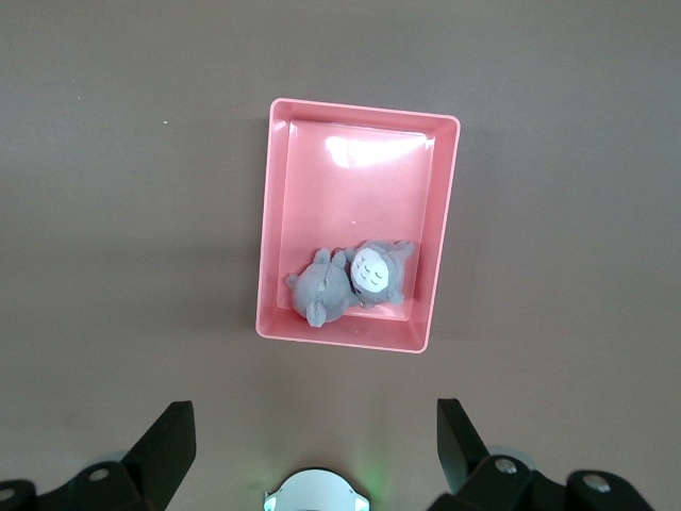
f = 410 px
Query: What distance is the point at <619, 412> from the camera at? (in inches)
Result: 27.5 inches
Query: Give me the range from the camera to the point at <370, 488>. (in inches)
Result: 29.0 inches
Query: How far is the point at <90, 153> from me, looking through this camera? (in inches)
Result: 24.7 inches
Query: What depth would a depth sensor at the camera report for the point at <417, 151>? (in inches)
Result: 24.3 inches
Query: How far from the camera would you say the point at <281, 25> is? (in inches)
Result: 23.1 inches
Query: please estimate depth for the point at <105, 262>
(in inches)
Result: 26.1 inches
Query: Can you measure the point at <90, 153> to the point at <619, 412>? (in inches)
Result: 37.9 inches
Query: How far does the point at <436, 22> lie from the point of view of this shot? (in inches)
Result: 22.9 inches
